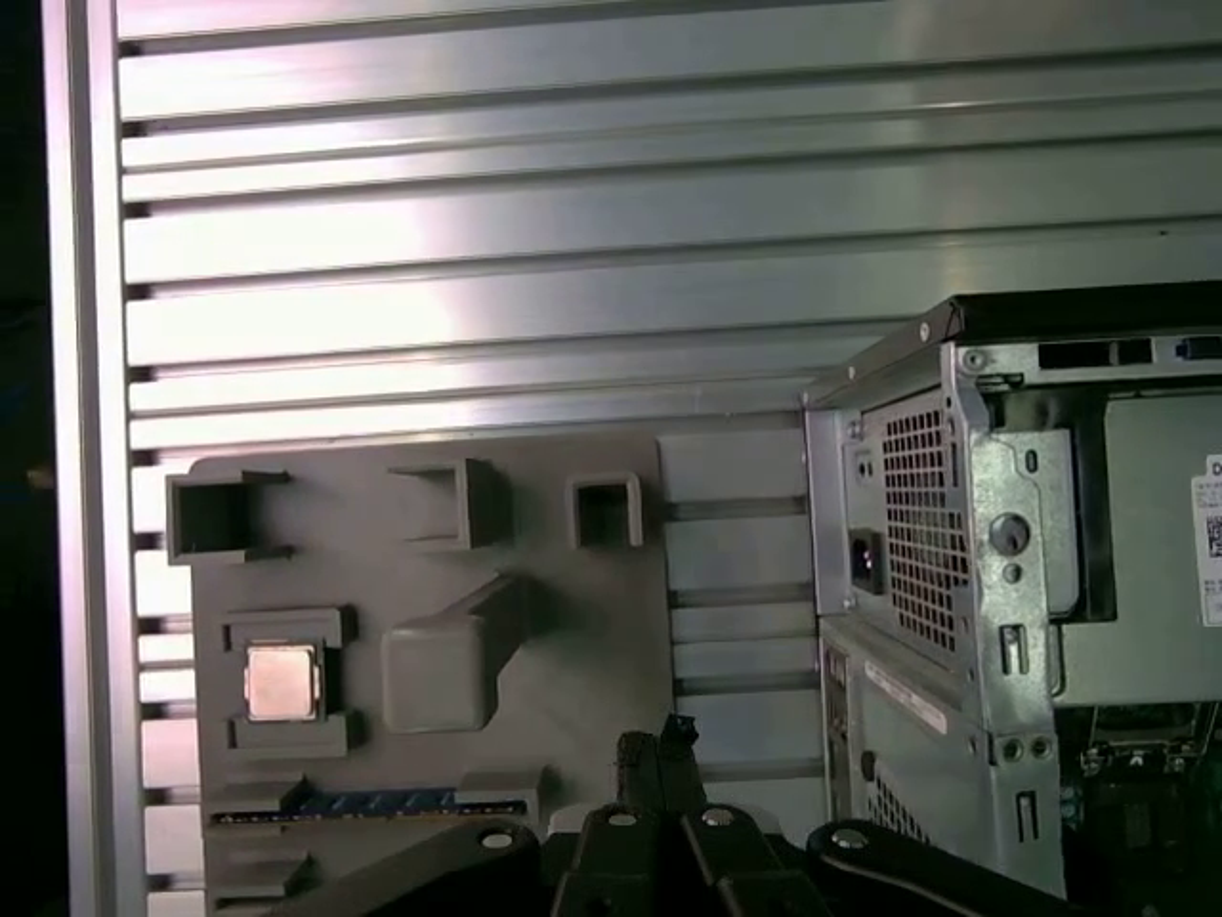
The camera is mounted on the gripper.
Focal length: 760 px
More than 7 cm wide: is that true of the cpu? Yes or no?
no
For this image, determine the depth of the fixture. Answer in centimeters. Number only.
34.4
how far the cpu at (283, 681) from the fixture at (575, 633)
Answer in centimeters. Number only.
13.1
